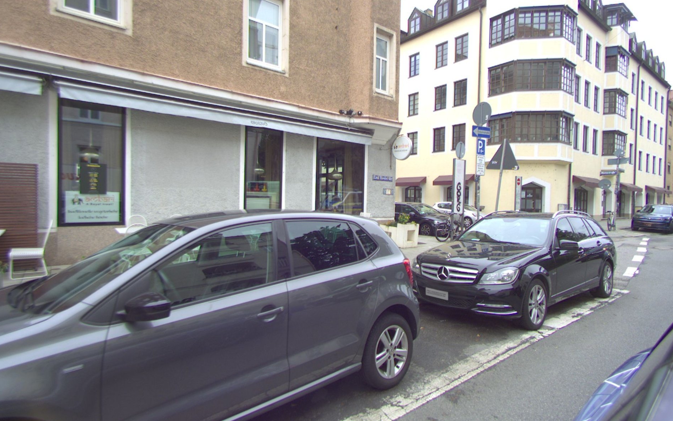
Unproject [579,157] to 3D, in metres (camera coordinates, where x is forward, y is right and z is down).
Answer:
(25.15, 17.07, -3.56)

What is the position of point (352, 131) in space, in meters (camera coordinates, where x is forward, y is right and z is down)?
(10.89, 0.47, -2.34)

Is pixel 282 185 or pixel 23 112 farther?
pixel 282 185

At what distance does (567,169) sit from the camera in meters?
23.9

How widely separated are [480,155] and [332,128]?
1793 cm

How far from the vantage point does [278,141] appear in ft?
32.6

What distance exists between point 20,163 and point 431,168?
25.9 m

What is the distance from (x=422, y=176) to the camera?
28873 millimetres

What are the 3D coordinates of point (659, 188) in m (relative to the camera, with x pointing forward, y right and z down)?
(38.94, 34.92, -2.33)

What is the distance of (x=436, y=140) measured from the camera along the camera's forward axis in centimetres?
2833

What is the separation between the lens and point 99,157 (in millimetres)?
7140

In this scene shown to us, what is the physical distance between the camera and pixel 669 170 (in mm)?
41570

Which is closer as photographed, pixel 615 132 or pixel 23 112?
pixel 23 112

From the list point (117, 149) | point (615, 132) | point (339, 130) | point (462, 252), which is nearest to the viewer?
point (462, 252)

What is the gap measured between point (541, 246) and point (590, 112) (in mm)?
27563

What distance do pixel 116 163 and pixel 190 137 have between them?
1626 millimetres

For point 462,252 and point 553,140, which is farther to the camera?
point 553,140

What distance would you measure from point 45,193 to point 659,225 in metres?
28.1

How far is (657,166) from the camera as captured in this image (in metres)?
39.3

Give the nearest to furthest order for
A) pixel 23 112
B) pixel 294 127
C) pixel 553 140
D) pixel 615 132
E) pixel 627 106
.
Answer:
1. pixel 23 112
2. pixel 294 127
3. pixel 553 140
4. pixel 615 132
5. pixel 627 106

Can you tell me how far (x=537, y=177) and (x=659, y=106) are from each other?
2766cm

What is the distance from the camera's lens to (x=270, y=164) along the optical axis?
10.3 metres

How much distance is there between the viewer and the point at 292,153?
9.97 metres
